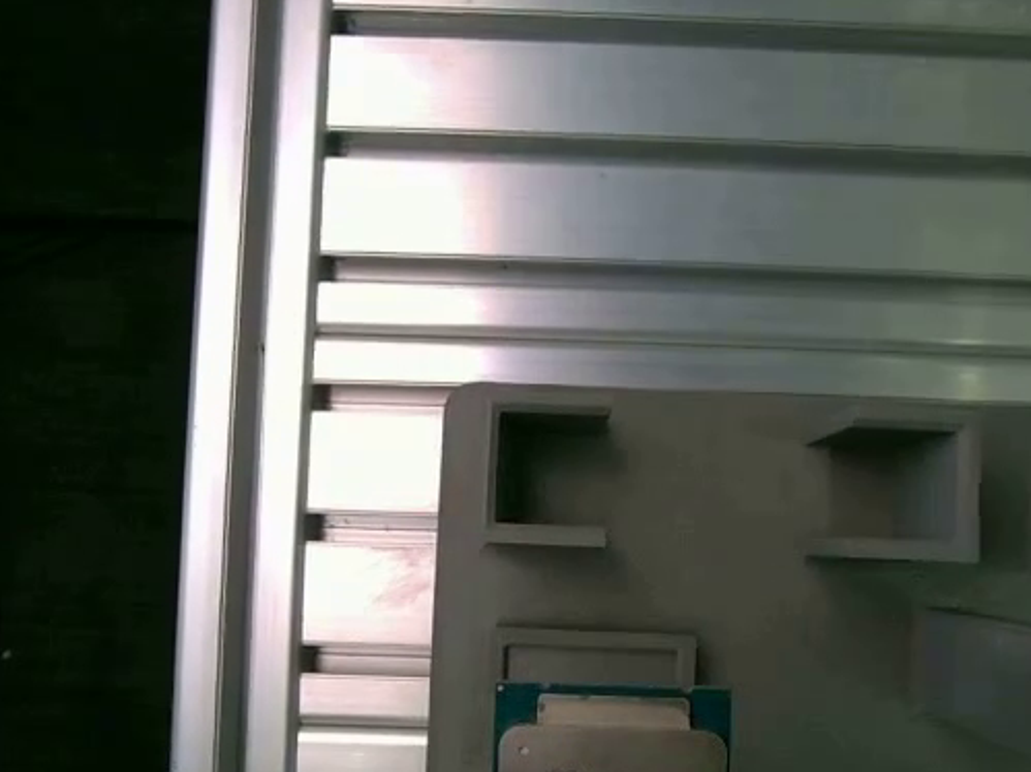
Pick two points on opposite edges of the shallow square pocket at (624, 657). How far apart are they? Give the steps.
Real size ≈ 5.5 cm
Opposite edges: (496, 653), (694, 660)
Apparent size = √((694 - 496)² + (660 - 653)²) = 198 px
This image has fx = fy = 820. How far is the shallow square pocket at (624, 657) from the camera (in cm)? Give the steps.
Distance = focal length · real size / apparent size = 820 · 5.5 / 198 = 22.8 cm
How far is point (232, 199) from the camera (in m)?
0.251
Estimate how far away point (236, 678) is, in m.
0.248
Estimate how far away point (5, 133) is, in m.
1.096
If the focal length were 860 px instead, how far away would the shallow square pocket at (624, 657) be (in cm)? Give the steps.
Distance = focal length · real size / apparent size = 860 · 5.5 / 198 = 23.9 cm
